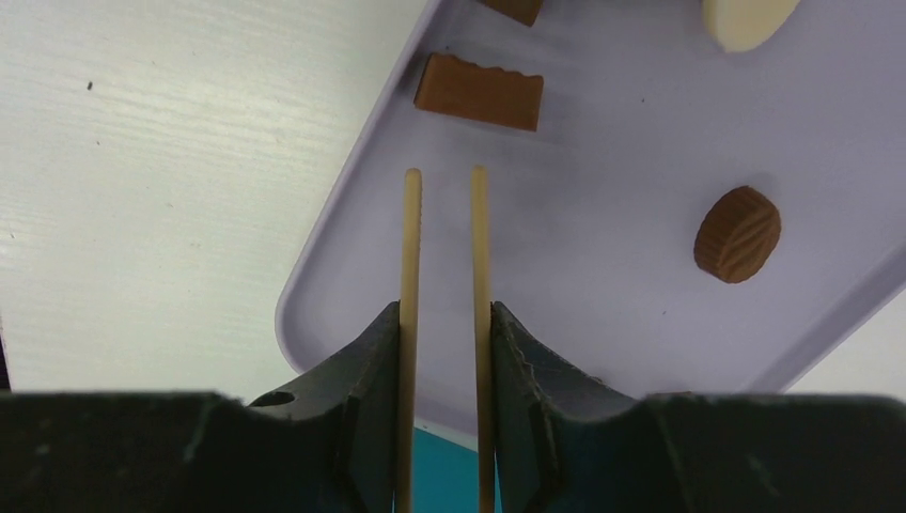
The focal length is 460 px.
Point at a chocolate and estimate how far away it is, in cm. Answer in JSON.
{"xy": [488, 95], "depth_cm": 13.2}
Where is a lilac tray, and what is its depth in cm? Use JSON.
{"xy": [677, 122], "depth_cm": 16.0}
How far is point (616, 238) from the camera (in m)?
0.180
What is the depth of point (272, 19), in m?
0.134
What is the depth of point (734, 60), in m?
0.151
